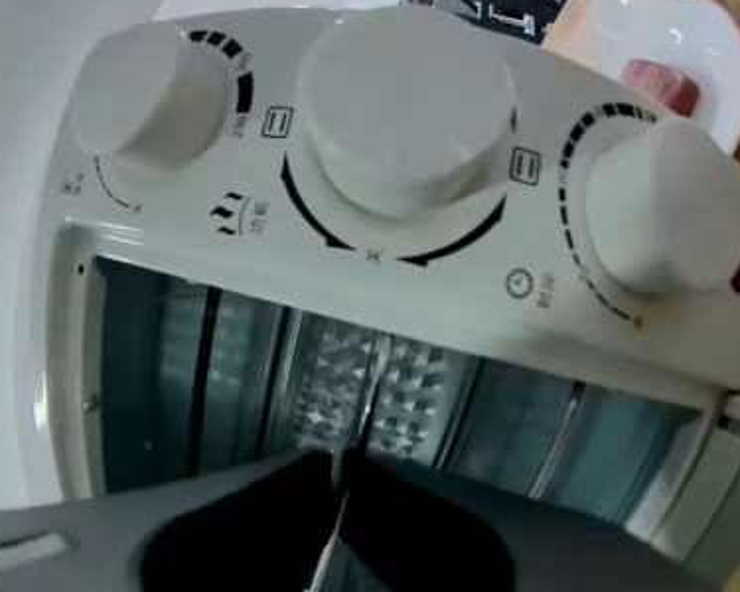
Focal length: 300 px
the surface at (176, 200) z-depth = 2.6 inches
distance from camera to the surface at (121, 223) = 2.7 inches
the surface at (370, 229) camera range = 2.5 inches
camera depth of the surface at (271, 145) = 2.5 inches
the surface at (243, 206) depth from viewpoint = 2.5 inches
lens-to-surface at (235, 265) distance = 2.6 inches
